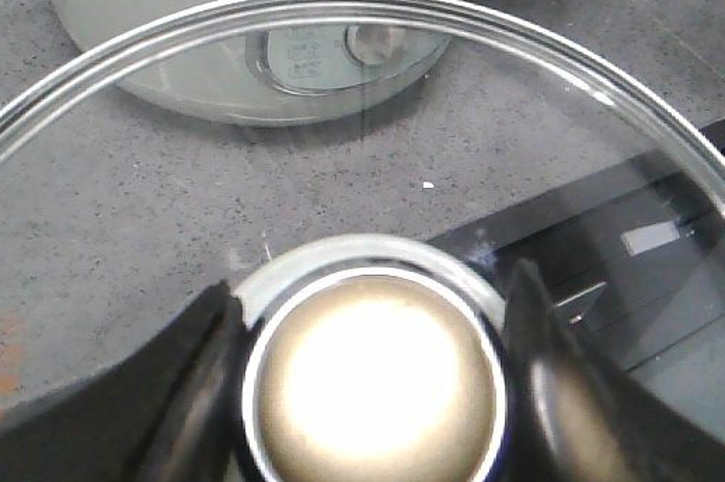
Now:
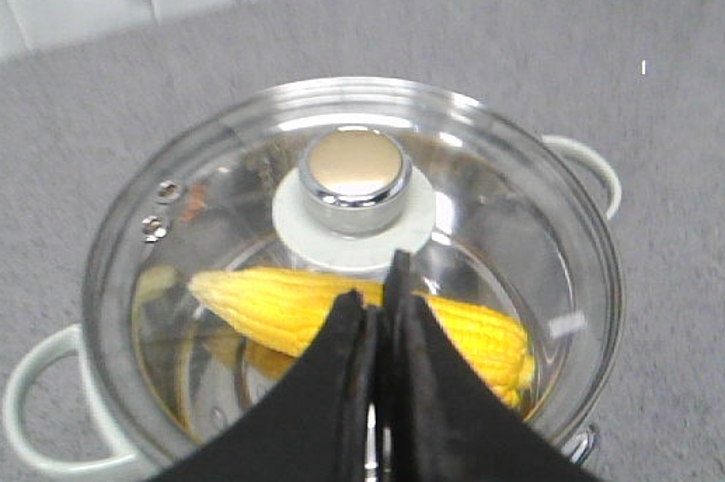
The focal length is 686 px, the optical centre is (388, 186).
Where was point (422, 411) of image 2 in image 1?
on the gripper
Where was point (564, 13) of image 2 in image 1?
out of view
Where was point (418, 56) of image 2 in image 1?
out of view
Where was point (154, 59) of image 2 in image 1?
out of view
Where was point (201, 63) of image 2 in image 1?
out of view
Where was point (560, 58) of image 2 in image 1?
out of view
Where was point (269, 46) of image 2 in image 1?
out of view
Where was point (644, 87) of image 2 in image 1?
out of view
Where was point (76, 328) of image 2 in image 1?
out of view
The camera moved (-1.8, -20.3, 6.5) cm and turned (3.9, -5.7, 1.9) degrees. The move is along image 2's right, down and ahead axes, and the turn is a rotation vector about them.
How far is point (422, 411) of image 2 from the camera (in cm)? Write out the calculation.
Match in image 1: it moves with the camera, so can't triangulate
Depth ~ 8.1 cm
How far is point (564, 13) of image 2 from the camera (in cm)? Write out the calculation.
Match in image 1: out of view, so can't triangulate
Depth ~ 70.6 cm
